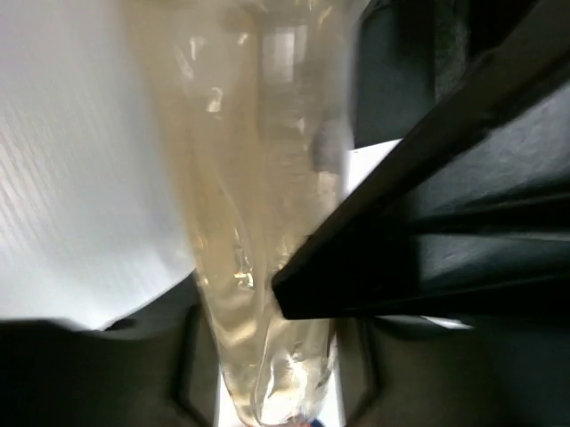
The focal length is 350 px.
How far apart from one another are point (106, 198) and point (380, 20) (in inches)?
4.91

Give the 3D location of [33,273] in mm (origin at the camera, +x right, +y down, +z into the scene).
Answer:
(-101, 23, 138)

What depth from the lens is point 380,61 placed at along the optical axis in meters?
0.130

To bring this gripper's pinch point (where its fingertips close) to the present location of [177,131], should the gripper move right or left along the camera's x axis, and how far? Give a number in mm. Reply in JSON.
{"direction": "left", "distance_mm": 43}

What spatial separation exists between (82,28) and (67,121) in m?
0.032

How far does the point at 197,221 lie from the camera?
15.8 cm

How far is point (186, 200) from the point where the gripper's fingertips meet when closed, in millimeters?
50

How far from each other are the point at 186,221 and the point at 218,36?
0.257 ft

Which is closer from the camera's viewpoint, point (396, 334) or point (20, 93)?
point (396, 334)

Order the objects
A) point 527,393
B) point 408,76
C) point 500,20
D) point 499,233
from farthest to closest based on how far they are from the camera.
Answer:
1. point 408,76
2. point 500,20
3. point 499,233
4. point 527,393

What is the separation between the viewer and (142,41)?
0.411ft

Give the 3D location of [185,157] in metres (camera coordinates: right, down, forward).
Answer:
(-0.043, -0.025, 0.147)

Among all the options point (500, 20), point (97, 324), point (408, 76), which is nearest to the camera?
point (500, 20)

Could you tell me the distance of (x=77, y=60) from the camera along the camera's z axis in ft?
0.390

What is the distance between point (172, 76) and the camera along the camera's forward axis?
134mm

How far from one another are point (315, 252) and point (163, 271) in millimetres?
111

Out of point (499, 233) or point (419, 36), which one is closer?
point (499, 233)

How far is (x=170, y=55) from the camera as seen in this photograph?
13.1 centimetres

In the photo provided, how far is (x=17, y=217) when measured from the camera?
0.420 feet

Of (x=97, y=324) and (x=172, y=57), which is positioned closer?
(x=172, y=57)

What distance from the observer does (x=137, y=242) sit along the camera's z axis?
152 millimetres

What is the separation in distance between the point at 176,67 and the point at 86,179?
0.056m

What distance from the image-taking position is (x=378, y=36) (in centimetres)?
12.6

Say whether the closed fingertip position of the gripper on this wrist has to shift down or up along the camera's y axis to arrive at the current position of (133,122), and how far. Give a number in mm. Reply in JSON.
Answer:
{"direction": "up", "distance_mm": 56}

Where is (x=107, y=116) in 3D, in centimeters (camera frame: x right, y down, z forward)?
(-6.7, -3.8, 12.9)

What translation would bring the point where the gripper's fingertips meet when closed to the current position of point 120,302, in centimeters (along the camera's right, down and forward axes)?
(-7.4, 2.0, 0.9)
